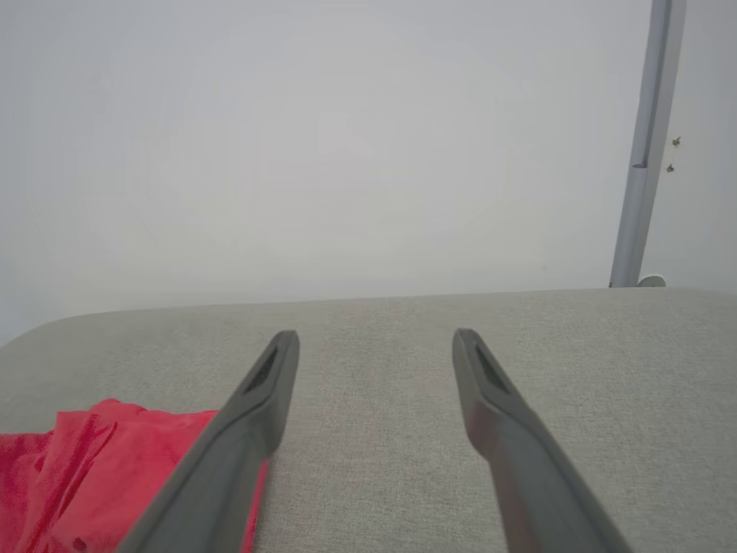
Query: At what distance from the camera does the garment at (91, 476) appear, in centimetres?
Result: Close to 22.7 cm.
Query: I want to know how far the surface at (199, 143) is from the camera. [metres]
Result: Estimated at 0.602 m.
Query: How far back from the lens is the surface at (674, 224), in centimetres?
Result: Roughly 59.7 cm from the viewpoint.
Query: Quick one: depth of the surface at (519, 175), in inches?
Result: Around 22.0 in.
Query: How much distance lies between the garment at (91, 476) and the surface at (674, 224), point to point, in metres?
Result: I'd say 0.786 m.
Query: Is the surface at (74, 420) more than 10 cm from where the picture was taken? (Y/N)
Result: Y
